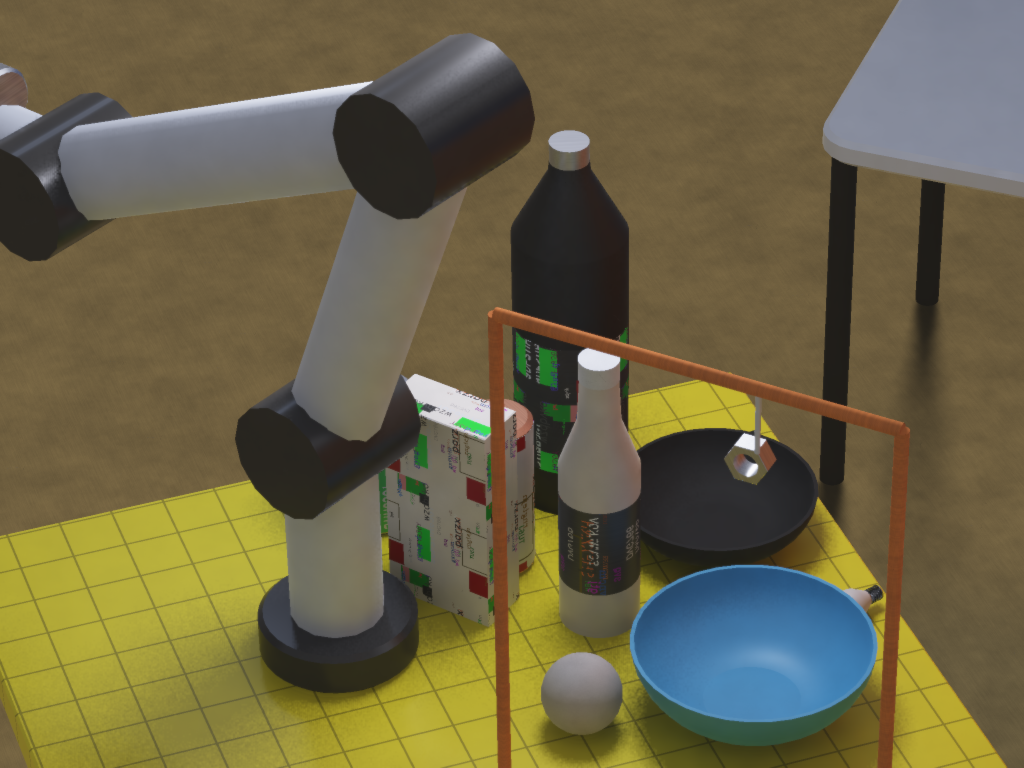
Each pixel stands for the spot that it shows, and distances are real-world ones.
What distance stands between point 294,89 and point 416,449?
2367 mm

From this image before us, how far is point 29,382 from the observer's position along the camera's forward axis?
4663mm

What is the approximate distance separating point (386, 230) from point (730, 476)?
1.794 feet

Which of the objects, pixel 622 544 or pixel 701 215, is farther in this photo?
pixel 701 215

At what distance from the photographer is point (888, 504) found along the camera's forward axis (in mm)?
4447

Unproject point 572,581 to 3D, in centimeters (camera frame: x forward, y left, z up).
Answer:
(289.5, -4.4, -14.4)

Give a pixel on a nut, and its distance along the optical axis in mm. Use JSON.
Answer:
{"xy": [745, 467], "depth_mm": 2442}

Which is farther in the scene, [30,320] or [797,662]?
[30,320]

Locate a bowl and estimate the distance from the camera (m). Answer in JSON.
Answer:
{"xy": [717, 504], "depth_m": 3.039}

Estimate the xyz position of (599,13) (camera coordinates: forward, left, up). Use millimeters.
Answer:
(5337, -118, 499)

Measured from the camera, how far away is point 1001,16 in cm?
441.3

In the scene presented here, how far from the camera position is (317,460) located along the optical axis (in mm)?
2741

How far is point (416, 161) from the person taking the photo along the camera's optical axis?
2.519 m

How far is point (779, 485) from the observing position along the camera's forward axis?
119.49 inches

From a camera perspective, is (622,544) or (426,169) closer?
(426,169)

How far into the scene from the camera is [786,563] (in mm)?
2985

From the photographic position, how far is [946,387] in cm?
462.7

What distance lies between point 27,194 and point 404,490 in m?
0.355

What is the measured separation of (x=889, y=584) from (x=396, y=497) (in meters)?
0.584
